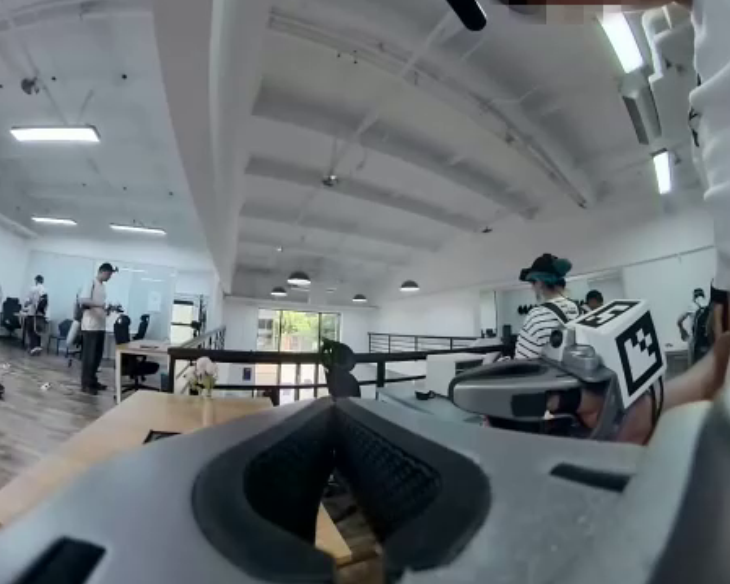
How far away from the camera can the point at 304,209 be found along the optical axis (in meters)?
4.770

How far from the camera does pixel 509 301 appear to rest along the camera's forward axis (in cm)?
649.1

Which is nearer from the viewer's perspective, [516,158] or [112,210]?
[516,158]

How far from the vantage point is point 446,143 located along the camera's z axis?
312.7 centimetres

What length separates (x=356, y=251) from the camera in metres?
6.405

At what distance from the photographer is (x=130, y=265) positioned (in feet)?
13.466

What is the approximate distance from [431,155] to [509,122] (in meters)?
1.302

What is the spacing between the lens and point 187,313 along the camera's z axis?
4764 millimetres

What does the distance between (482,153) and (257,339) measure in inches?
225.01

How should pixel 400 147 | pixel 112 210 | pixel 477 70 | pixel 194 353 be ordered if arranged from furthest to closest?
pixel 112 210 > pixel 400 147 > pixel 477 70 > pixel 194 353

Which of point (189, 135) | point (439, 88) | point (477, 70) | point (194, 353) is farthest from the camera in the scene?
point (439, 88)

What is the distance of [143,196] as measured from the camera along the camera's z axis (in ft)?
12.112

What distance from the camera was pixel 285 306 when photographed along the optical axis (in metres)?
5.810

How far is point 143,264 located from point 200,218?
4.210m

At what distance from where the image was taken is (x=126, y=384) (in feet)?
8.442

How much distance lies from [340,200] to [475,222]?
345.1 cm

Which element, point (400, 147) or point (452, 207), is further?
point (452, 207)

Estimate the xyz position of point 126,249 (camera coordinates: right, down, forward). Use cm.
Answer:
(-549.7, -94.7, 406.4)

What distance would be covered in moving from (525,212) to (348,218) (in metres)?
3.936

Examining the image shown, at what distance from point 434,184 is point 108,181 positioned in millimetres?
6357

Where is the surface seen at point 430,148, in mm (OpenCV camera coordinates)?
(993, -2056, 3255)

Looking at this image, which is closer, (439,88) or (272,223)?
(439,88)

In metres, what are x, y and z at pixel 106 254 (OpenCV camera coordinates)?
(-5.857, -0.809, 3.758)
